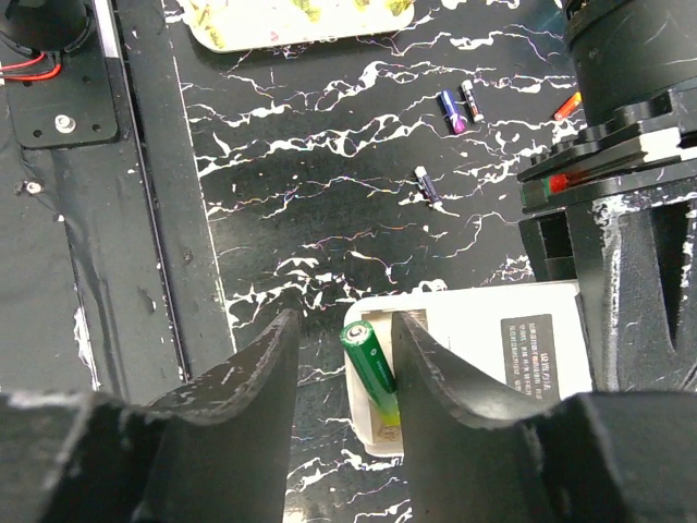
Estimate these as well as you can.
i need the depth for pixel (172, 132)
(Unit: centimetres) 36.0 centimetres
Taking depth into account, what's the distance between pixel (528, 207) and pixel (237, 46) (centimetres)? 31.3 centimetres
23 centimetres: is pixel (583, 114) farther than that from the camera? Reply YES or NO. YES
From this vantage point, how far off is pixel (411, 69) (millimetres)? 427 millimetres
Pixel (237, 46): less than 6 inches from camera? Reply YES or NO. NO
